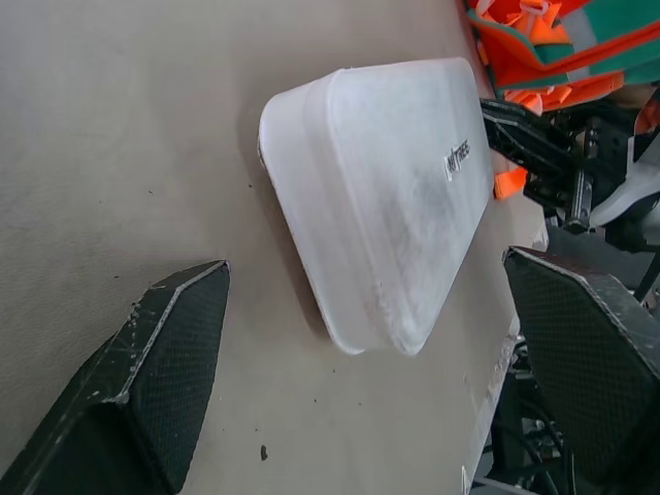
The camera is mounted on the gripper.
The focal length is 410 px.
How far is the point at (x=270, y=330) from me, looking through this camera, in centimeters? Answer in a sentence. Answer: The camera sees the point at (x=270, y=330) at a depth of 11.5 cm.
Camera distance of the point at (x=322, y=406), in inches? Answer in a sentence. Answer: The camera is separated from the point at (x=322, y=406) by 5.1 in.
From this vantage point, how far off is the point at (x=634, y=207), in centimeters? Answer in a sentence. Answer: Seen from the camera, the point at (x=634, y=207) lies at a depth of 25.4 cm.
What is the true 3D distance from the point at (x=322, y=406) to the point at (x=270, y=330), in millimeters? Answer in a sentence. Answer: The Euclidean distance from the point at (x=322, y=406) to the point at (x=270, y=330) measures 34 mm.
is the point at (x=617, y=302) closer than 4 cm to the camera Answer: no
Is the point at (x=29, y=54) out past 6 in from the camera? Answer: no
